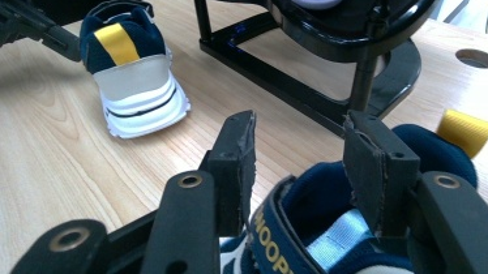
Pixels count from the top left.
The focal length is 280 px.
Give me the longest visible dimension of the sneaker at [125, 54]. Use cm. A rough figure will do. Roughly 13cm
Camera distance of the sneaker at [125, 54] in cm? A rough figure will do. Roughly 24cm
